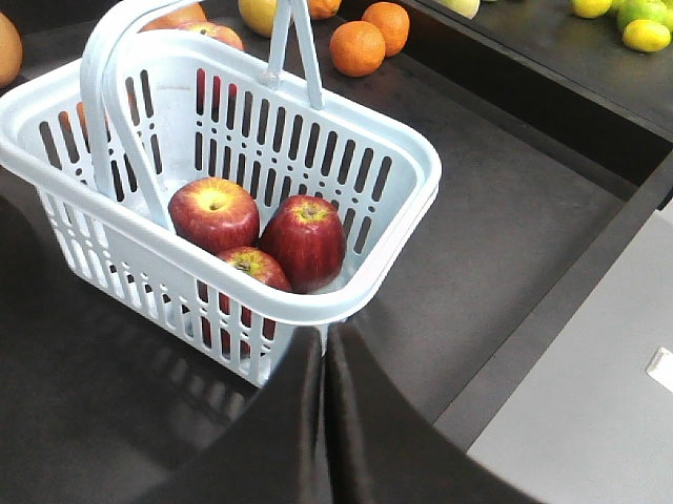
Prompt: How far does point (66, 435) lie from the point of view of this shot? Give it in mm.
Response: It's roughly 348 mm from the lens.

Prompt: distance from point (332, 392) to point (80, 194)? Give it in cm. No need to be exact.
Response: approx 25 cm

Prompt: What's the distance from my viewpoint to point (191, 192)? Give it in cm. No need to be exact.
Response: Somewhere near 42 cm.

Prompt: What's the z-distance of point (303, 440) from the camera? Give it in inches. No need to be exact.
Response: Around 3 in.

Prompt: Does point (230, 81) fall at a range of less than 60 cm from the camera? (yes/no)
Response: Yes.

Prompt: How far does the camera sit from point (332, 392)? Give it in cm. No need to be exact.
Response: About 10 cm.

